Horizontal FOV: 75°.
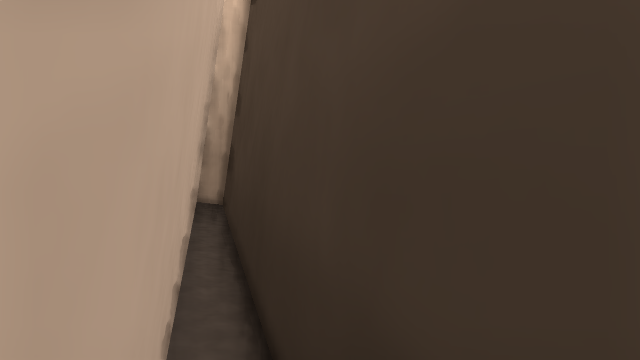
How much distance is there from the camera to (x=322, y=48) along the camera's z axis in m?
0.582

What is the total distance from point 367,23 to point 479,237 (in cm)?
27.7

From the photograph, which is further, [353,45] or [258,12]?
[258,12]

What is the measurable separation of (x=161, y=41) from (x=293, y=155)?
22.39 inches

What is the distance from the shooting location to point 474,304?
20.5 cm

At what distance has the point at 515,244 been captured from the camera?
18.5cm

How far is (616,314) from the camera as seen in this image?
0.137 meters

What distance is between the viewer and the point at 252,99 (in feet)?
4.975

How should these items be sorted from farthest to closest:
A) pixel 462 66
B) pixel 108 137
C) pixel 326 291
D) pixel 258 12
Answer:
1. pixel 258 12
2. pixel 326 291
3. pixel 462 66
4. pixel 108 137

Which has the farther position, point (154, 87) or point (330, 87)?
point (330, 87)

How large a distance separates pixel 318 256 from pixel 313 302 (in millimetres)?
51

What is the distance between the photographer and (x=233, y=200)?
1.741 m

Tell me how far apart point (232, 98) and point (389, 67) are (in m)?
2.249

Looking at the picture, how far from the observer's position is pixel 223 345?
0.648m

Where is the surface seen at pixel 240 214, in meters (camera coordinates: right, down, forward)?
(-0.262, 0.114, 1.380)

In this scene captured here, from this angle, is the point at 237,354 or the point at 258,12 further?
the point at 258,12

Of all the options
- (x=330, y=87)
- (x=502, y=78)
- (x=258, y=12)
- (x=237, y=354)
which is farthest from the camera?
(x=258, y=12)

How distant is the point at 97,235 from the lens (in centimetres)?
6.6

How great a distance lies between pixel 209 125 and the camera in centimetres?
246.0

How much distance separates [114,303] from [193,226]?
5.322 feet

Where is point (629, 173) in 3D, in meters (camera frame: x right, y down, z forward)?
(0.103, -0.002, 0.139)

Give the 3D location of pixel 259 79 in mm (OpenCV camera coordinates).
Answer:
(-198, -328, 1368)

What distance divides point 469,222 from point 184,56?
0.161m
